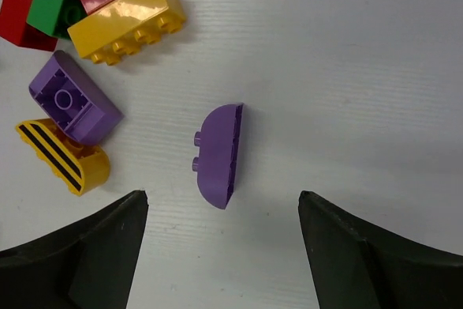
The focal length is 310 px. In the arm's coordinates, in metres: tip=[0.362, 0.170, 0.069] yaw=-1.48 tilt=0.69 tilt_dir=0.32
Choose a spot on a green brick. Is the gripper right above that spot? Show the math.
Green brick: at (56, 9)
Going straight down, the gripper lands at: (237, 173)
Offset right in the picture ~ -0.105 m
Offset up in the picture ~ 0.099 m
Picture right, in the arm's axes = (cos(yaw), sin(yaw)) = (cos(-1.48), sin(-1.48)) = (0.091, -0.996)
Picture up, in the arm's axes = (-sin(yaw), cos(yaw)) = (0.996, 0.091)
Move = offset right * picture right + offset up * picture up = -0.105 * (0.091, -0.996) + 0.099 * (0.996, 0.091) = (0.089, 0.114) m
Target = tip + move = (0.362, 0.170) + (0.089, 0.114) = (0.451, 0.284) m
Length of the move = sqrt(0.089**2 + 0.114**2) = 0.145 m
Lined up (within 0.02 m)? 0.145 >= 0.02, so no
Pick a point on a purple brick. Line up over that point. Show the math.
Purple brick: at (63, 90)
Going straight down, the gripper lands at: (237, 173)
Offset right in the picture ~ -0.114 m
Offset up in the picture ~ 0.053 m
Picture right, in the arm's axes = (cos(yaw), sin(yaw)) = (cos(-1.48), sin(-1.48)) = (0.091, -0.996)
Picture up, in the arm's axes = (-sin(yaw), cos(yaw)) = (0.996, 0.091)
Move = offset right * picture right + offset up * picture up = -0.114 * (0.091, -0.996) + 0.053 * (0.996, 0.091) = (0.042, 0.118) m
Target = tip + move = (0.362, 0.170) + (0.042, 0.118) = (0.404, 0.288) m
Length of the move = sqrt(0.042**2 + 0.118**2) = 0.125 m
Already lined up (within 0.02 m)? 0.125 >= 0.02, so no
